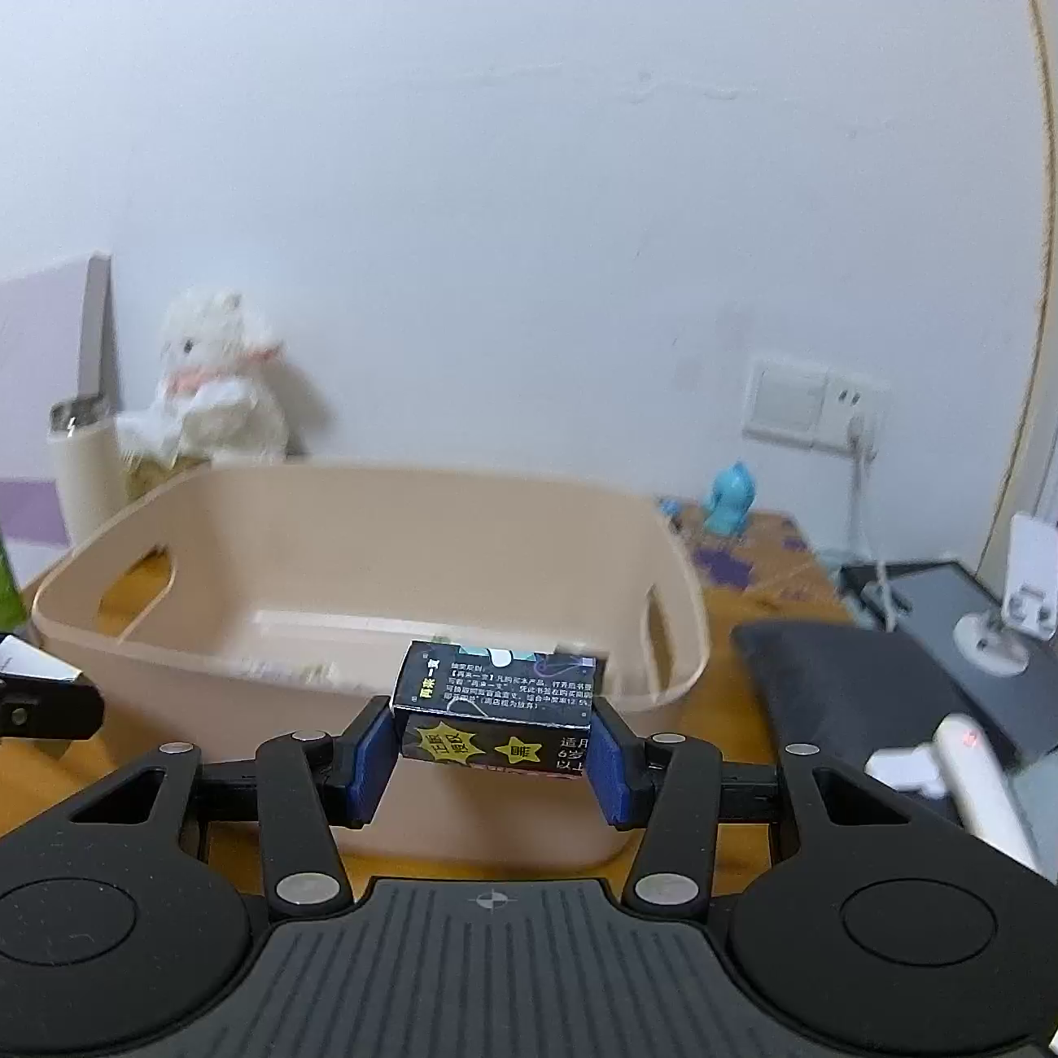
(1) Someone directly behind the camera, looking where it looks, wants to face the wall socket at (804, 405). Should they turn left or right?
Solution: right
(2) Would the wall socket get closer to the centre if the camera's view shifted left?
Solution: no
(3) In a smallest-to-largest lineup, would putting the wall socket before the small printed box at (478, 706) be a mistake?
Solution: yes
